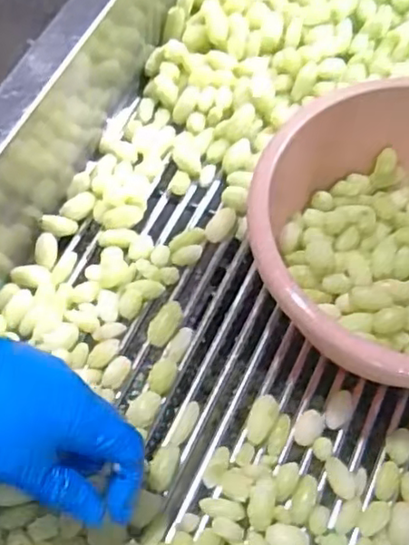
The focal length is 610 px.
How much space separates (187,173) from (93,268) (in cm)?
12.0

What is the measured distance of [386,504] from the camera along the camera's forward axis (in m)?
0.387

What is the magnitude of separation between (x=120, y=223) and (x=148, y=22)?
210mm

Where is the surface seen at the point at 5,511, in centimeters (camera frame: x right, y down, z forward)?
(-13.0, 15.6, 38.3)

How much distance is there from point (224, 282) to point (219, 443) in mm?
135

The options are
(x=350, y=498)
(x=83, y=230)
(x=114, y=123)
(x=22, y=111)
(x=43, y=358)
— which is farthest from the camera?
(x=114, y=123)

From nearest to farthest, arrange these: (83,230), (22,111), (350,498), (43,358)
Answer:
(43,358) < (350,498) < (22,111) < (83,230)

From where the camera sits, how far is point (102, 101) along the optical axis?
583mm

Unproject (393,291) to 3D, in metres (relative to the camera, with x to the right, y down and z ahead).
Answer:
(0.137, 0.015, 0.446)

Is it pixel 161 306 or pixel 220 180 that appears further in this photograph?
pixel 220 180

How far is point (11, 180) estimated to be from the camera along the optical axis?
0.524 m

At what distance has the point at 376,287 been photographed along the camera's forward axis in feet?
1.466

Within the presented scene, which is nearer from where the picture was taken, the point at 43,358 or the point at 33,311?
the point at 43,358

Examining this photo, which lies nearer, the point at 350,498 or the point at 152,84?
the point at 350,498

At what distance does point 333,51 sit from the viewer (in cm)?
56.2

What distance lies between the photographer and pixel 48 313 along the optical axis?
464 millimetres

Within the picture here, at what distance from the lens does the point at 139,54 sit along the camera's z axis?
59.1 cm

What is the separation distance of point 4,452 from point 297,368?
8.69 inches

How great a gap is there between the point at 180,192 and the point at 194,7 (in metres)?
0.175

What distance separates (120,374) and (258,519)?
144mm

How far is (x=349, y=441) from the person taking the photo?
41.7 centimetres

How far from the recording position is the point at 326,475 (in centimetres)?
40.0

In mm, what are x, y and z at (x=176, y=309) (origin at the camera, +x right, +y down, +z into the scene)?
(-21, 30, 471)
